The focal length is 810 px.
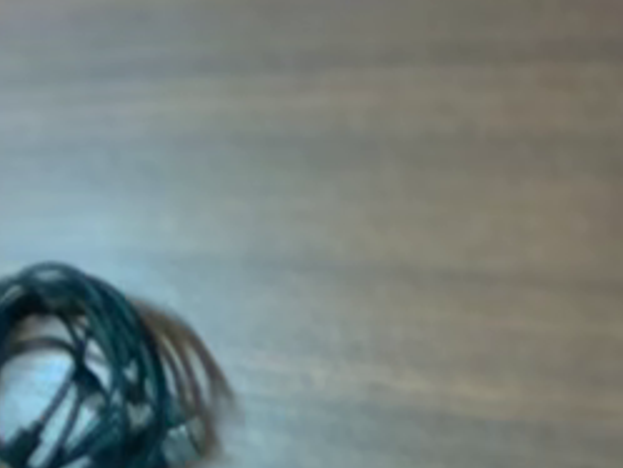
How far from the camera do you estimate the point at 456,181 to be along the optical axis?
33.6cm

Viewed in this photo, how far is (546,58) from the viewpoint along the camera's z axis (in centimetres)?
34.6

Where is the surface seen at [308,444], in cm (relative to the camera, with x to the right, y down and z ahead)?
(-0.1, 8.1, 30.8)

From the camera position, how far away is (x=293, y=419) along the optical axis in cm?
31.4

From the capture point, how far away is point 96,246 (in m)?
0.386

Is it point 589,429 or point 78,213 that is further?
point 78,213

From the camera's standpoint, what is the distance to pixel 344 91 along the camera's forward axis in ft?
1.229

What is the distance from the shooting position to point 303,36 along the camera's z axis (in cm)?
39.7

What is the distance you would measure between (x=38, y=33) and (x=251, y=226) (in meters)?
0.196

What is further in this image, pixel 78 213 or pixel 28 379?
pixel 78 213

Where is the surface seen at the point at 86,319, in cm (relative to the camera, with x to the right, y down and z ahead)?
(-9.9, 3.8, 35.6)

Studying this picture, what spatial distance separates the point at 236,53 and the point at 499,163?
0.148m

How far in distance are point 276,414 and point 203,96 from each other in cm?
16.6

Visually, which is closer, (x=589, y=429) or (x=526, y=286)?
(x=589, y=429)

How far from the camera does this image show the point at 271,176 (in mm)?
368

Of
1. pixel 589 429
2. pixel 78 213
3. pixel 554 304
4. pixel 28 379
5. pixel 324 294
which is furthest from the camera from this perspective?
pixel 78 213

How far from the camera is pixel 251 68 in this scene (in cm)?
40.0

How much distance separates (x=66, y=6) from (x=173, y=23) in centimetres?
7.7

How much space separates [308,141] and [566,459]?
0.177 m

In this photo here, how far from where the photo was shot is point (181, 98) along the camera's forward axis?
1.336ft

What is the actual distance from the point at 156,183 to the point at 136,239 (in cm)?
2.9

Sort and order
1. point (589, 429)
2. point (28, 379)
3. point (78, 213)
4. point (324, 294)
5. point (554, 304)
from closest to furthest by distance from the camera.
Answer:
1. point (589, 429)
2. point (554, 304)
3. point (324, 294)
4. point (28, 379)
5. point (78, 213)

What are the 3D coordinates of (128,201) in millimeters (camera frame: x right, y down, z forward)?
(-87, -15, 390)
